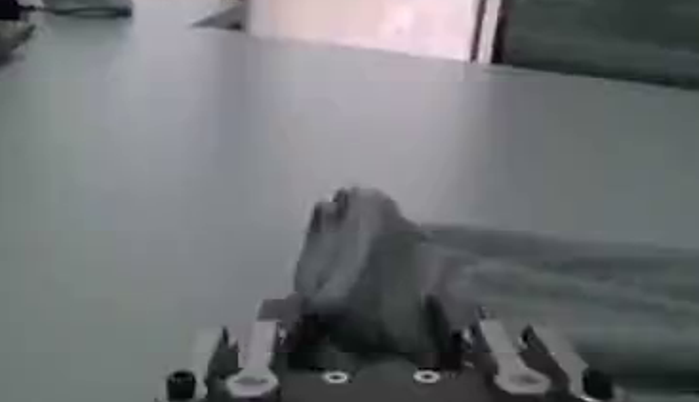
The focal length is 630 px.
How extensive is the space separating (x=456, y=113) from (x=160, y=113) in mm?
216

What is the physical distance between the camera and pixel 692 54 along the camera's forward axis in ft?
3.51

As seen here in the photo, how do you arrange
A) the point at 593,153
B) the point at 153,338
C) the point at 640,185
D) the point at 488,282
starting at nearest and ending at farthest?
1. the point at 153,338
2. the point at 488,282
3. the point at 640,185
4. the point at 593,153

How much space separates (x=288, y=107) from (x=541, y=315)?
26.6cm

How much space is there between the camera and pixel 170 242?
27.3 cm

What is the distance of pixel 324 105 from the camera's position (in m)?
0.46

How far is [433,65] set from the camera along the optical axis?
0.59 metres

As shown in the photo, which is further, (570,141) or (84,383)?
(570,141)

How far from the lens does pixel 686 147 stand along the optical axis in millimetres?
452

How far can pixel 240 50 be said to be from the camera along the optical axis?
583 millimetres

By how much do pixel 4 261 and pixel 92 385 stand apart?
8.5 cm

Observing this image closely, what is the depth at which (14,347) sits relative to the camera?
205mm

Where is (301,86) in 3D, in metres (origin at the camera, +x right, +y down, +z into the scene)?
(-0.039, -0.092, 0.500)

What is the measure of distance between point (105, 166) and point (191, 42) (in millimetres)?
298

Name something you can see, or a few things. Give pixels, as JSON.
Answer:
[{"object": "shirt", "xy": [368, 252]}]

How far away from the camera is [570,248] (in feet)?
0.93

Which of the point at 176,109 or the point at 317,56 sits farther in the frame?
the point at 317,56

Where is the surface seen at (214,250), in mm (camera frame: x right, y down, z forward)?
(-58, 21, 270)
